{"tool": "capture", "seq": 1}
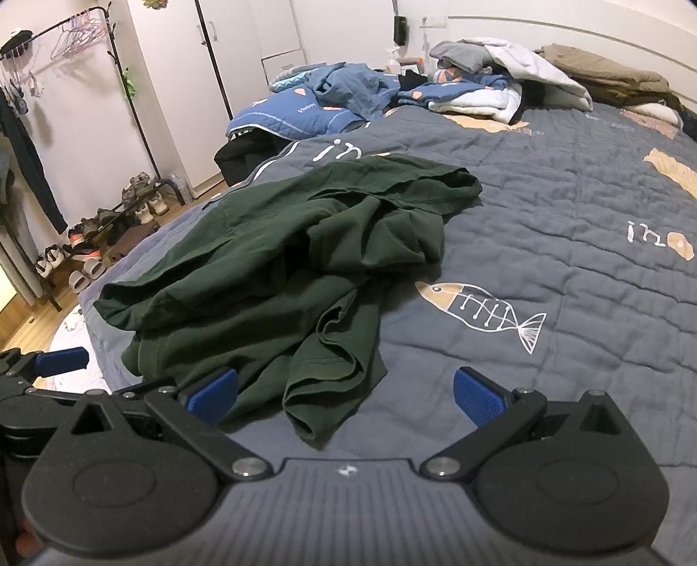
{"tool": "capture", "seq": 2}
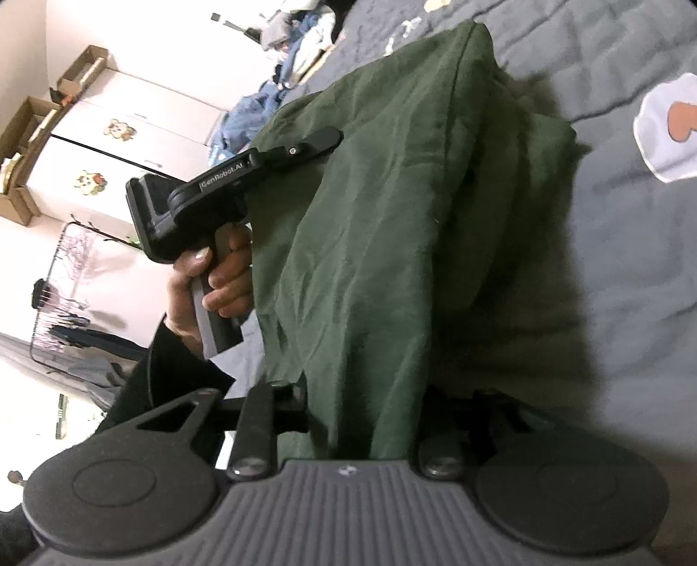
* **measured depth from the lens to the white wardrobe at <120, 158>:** 1.736 metres
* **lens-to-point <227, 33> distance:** 1.589 metres
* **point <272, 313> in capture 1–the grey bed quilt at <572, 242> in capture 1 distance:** 0.361 metres
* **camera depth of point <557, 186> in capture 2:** 0.135 metres
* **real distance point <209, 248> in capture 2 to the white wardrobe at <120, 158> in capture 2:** 2.227 metres
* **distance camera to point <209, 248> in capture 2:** 0.249 metres
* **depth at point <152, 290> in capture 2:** 2.174 metres
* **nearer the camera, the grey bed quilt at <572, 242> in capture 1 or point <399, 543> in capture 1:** point <399, 543> in capture 1
